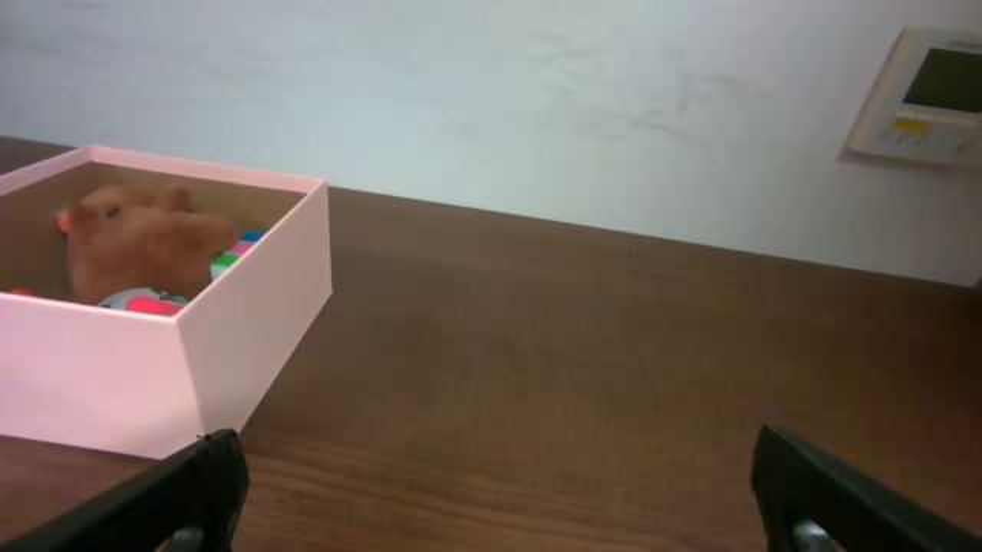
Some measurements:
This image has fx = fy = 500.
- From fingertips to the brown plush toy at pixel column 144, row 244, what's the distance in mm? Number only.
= 330
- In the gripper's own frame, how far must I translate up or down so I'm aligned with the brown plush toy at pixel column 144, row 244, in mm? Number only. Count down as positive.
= 47
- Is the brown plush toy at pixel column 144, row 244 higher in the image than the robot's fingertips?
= yes
